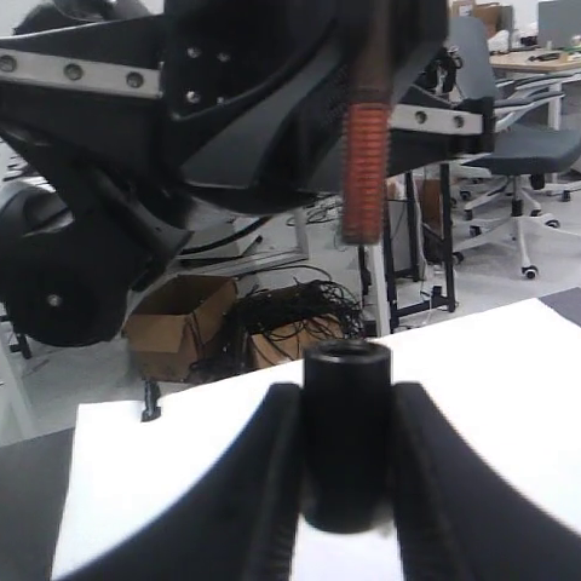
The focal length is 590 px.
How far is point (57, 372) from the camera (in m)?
2.329
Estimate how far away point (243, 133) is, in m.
0.143
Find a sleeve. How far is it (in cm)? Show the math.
Location: (345, 418)
Edge pixels: (346, 339), (346, 533)
Size in pixels = 533 - 339 = 194 px
True size ≈ 3.5 cm
Distance from the camera = focal length · true size / size in pixels = 590 · 3.5 / 194 = 10.6 cm
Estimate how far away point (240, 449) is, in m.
0.089
